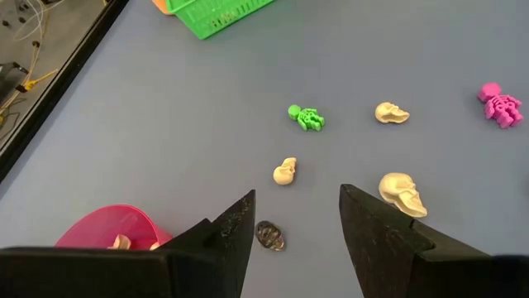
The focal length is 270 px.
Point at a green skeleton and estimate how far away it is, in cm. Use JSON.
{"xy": [311, 121], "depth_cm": 23.2}
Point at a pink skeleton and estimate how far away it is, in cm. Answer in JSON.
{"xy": [502, 104], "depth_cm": 18.6}
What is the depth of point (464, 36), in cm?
23.3
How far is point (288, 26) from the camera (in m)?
0.316
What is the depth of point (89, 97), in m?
0.387
